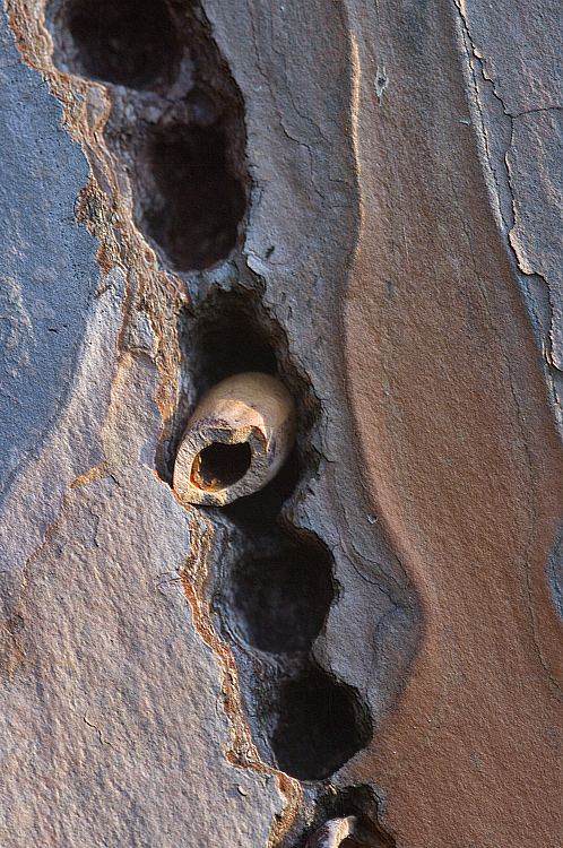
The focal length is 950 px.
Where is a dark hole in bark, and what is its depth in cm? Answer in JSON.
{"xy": [193, 197], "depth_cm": 13.4}
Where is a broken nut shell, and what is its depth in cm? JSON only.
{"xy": [235, 440], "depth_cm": 12.0}
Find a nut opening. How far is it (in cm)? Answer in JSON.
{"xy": [221, 466], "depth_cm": 12.6}
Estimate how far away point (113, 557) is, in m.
0.122
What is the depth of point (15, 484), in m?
0.122
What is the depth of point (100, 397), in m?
0.124
